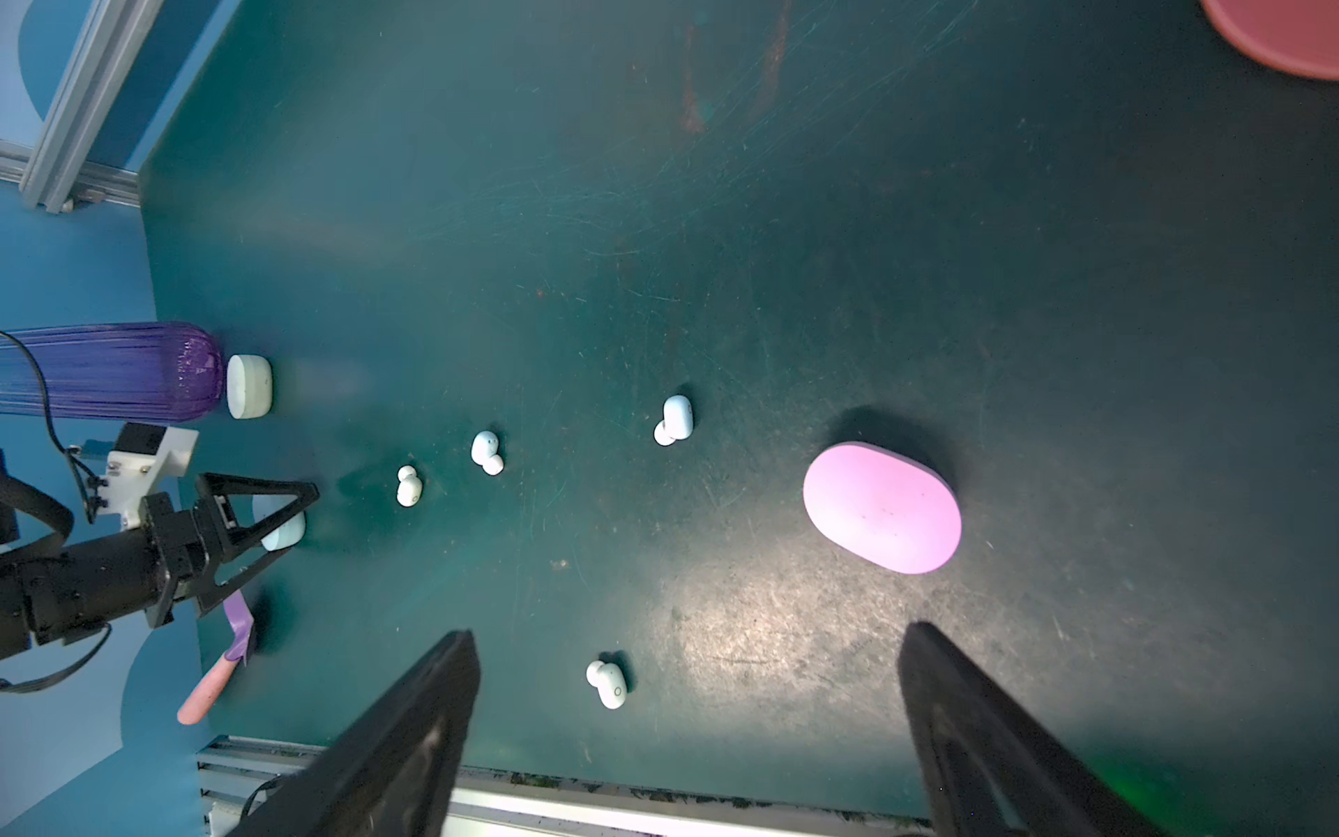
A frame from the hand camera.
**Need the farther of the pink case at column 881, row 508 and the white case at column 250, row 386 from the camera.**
the white case

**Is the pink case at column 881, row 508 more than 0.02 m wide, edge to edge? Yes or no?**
yes

